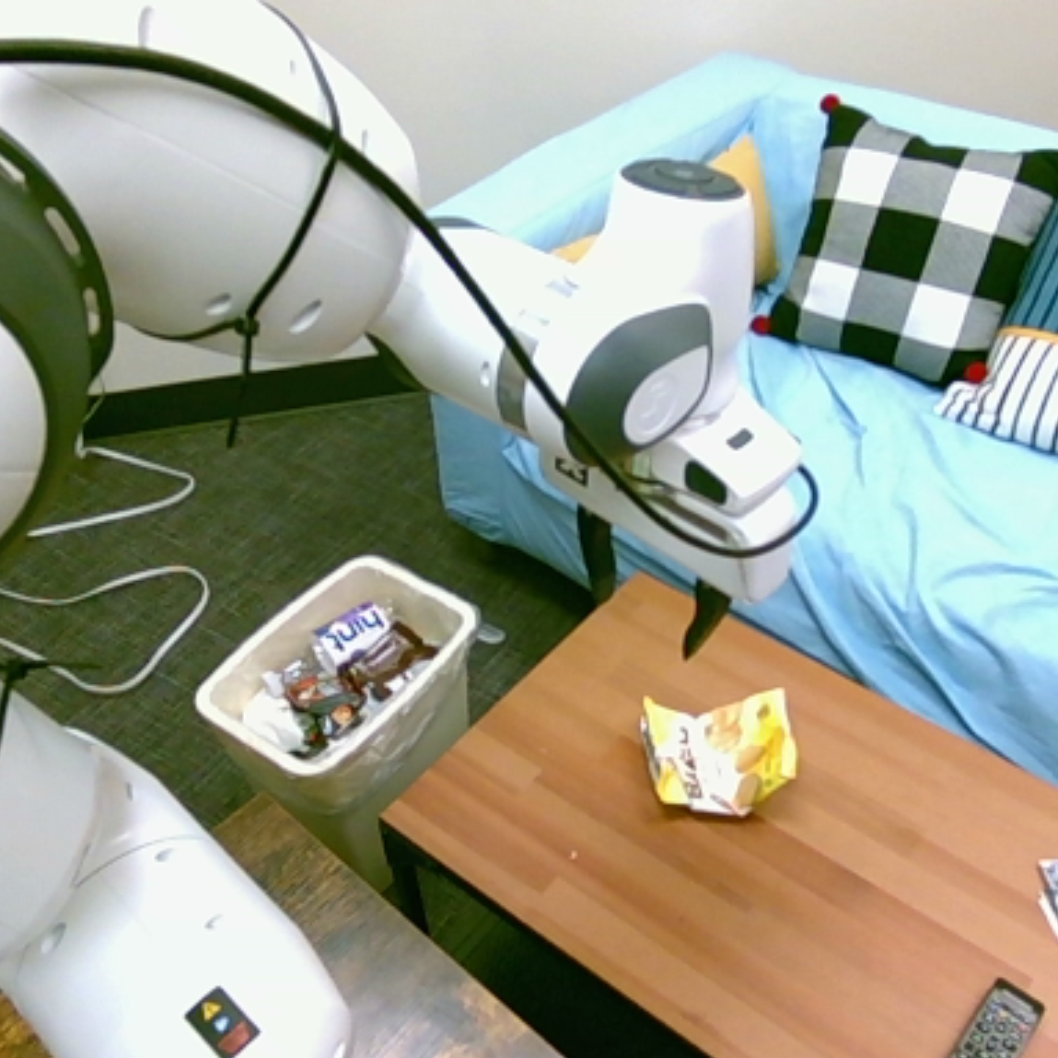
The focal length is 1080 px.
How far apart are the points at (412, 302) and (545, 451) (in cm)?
22.1
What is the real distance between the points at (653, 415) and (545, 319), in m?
0.076
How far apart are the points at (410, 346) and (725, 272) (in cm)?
17.6
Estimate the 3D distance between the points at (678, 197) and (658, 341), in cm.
7.9
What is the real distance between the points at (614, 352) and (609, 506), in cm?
22.9
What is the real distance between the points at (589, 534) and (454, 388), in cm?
23.2
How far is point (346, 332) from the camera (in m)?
0.386
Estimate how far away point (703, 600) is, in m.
0.753
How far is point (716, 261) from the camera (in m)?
0.579
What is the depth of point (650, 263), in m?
0.556
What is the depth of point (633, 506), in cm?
74.2
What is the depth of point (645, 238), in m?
0.558
